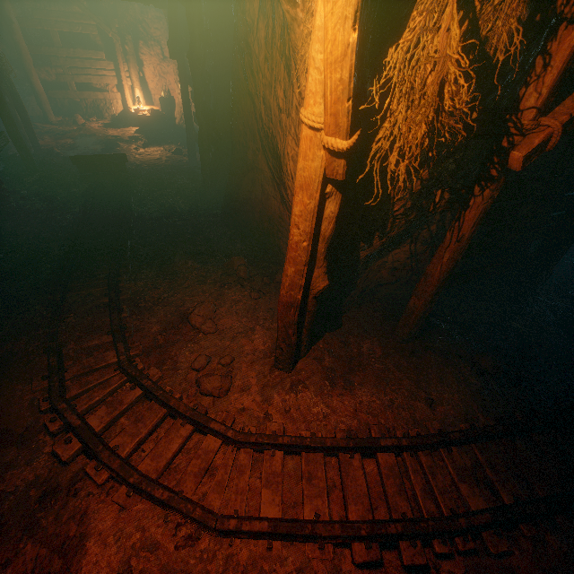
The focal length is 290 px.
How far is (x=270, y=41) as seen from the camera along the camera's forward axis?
139 inches

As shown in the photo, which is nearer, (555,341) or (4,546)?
(4,546)

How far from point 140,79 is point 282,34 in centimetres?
1244

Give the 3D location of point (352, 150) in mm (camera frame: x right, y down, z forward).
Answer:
(471, -976, 2049)

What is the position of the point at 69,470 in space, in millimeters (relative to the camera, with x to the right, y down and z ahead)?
(-2159, 1821, 2850)

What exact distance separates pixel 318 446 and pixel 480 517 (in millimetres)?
1574

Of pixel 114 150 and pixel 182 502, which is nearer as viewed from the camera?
pixel 182 502

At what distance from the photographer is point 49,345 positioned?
143 inches

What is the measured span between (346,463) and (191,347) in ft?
7.87

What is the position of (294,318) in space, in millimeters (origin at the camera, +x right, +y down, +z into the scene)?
(81, 340, 3061)

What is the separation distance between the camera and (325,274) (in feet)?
9.68

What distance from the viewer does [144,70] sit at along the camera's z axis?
39.5ft

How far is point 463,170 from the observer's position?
3426 millimetres

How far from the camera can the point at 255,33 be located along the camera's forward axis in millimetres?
3756

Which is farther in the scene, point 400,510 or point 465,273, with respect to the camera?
point 465,273

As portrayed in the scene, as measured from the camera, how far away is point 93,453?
9.33ft

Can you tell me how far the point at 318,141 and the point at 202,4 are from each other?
5.36 metres

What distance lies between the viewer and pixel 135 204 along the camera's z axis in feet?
22.7

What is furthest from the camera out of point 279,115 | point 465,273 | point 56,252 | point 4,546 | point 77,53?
point 77,53

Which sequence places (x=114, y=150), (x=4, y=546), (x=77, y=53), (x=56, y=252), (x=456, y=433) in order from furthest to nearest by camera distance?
(x=77, y=53) → (x=114, y=150) → (x=56, y=252) → (x=456, y=433) → (x=4, y=546)

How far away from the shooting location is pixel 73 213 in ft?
20.8

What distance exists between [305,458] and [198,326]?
221 cm

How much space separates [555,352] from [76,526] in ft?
21.0
